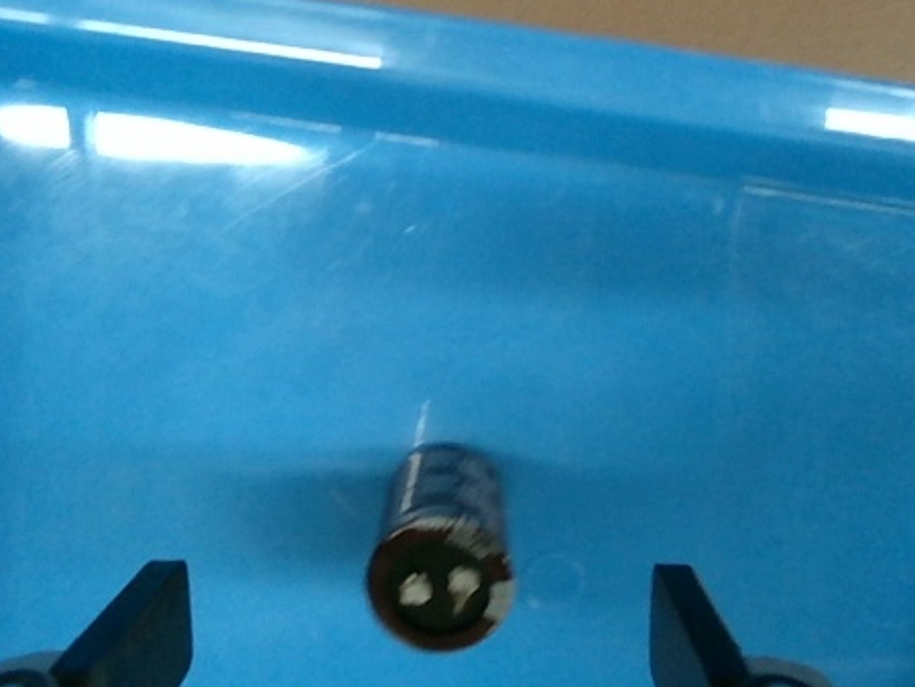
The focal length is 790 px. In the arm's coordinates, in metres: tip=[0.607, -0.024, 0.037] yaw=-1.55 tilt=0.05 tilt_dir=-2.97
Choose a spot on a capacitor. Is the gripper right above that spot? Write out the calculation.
Capacitor: at (442, 543)
Going straight down, the gripper lands at: (420, 611)
Error right in the picture ≈ 0.005 m
Error up in the picture ≈ 0.016 m
Picture right, in the arm's axes = (cos(yaw), sin(yaw)) = (cos(-1.55), sin(-1.55)) = (0.021, -1.000)
Picture up, in the arm's axes = (-sin(yaw), cos(yaw)) = (1.000, 0.021)
Move = error right × picture right + error up × picture up = 0.005 × (0.021, -1.000) + 0.016 × (1.000, 0.021) = (0.016, -0.005) m
Target = tip + move = (0.607, -0.024) + (0.016, -0.005) = (0.623, -0.029) m
Distance to move = √(0.016² + (-0.005)²) = 0.017 m
Lined up (within 0.02 m)? 0.017 < 0.02, so yes
